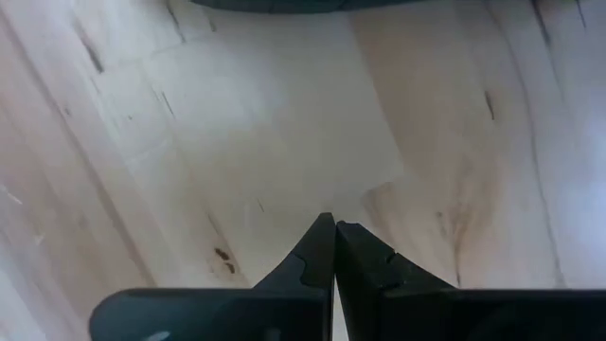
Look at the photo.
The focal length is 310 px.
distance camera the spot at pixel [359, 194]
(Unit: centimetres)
Roughly 11.2 centimetres.

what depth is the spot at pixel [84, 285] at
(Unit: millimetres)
Looks like 94 millimetres.

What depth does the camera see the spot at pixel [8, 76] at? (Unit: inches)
It's about 3.4 inches away.

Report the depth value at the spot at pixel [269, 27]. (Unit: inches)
Depth: 4.0 inches.

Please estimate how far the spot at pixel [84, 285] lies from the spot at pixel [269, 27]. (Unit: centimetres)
The distance is about 10.1 centimetres.

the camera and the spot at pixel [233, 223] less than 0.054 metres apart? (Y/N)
N.

